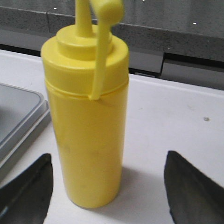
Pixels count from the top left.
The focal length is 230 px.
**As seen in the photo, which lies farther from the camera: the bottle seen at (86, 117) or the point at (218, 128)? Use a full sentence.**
From the camera's viewpoint, the farther of the bottle seen at (86, 117) and the point at (218, 128) is the point at (218, 128).

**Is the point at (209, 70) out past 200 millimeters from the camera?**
Yes

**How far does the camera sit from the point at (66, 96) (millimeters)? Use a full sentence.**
The range from the camera to the point at (66, 96) is 150 millimeters.

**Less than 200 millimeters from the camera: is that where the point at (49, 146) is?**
No

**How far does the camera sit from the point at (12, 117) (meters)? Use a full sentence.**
The point at (12, 117) has a depth from the camera of 0.287 meters.

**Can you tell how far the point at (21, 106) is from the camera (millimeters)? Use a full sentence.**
Seen from the camera, the point at (21, 106) lies at a depth of 304 millimeters.

